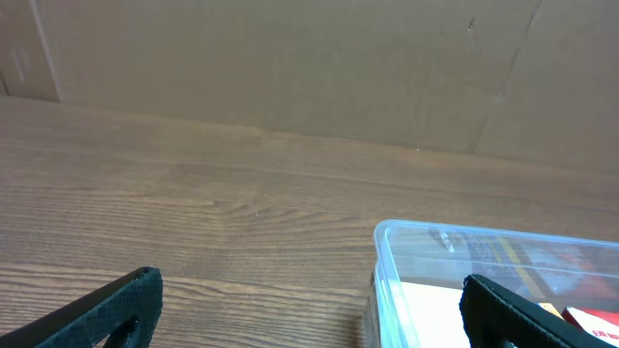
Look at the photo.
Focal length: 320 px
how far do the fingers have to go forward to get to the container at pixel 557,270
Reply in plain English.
Along where the gripper points, the separation between its tips and the container at pixel 557,270 is 130 mm.
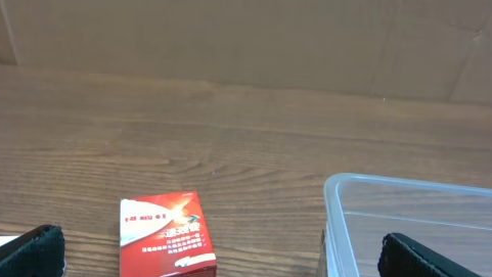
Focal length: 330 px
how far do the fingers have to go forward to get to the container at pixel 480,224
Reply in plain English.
Along where the gripper points, the separation between its tips and the container at pixel 480,224 is 117 mm.
